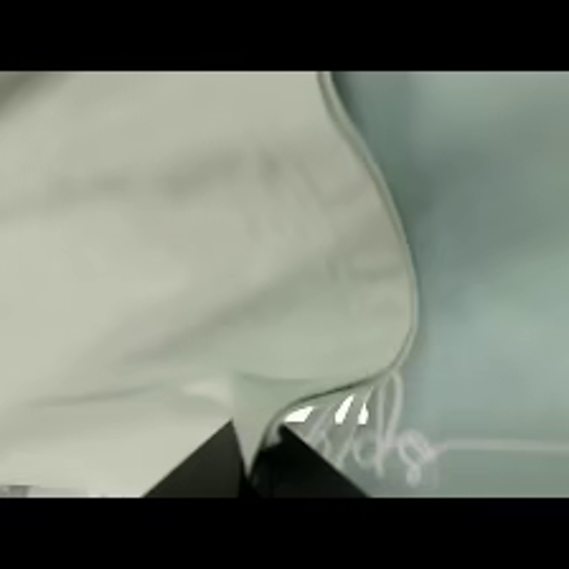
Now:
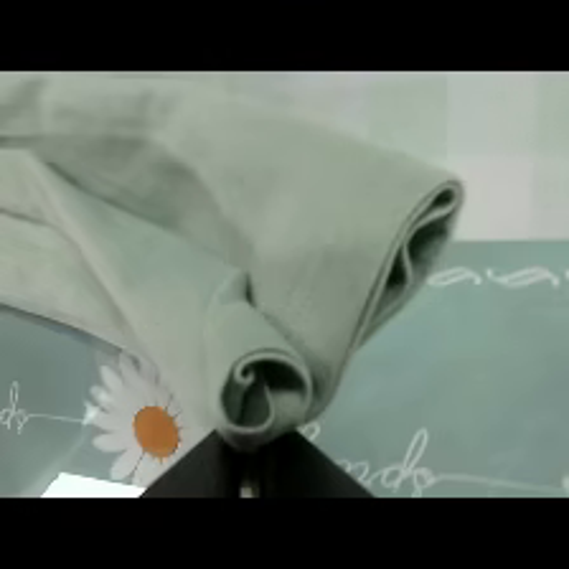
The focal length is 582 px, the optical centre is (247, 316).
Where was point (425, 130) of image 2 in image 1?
out of view
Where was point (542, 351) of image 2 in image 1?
out of view
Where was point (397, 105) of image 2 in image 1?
out of view
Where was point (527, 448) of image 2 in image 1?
out of view
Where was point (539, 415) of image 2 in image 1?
out of view
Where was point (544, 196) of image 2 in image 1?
out of view
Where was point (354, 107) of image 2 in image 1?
out of view
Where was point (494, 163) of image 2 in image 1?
out of view
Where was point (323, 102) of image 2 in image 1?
out of view
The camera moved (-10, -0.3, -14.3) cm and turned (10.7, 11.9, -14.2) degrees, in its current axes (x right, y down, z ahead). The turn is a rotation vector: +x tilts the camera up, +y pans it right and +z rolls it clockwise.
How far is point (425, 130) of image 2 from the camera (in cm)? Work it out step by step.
In image 1: out of view, so can't triangulate
Depth by eye ≈ 29.0 cm
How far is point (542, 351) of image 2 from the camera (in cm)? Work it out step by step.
In image 1: out of view, so can't triangulate
Depth by eye ≈ 29.7 cm
